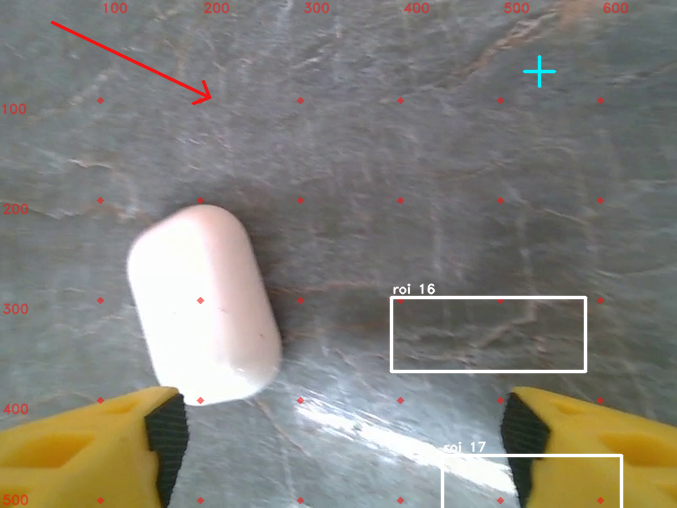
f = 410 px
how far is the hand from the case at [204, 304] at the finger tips Something like 51 millimetres.
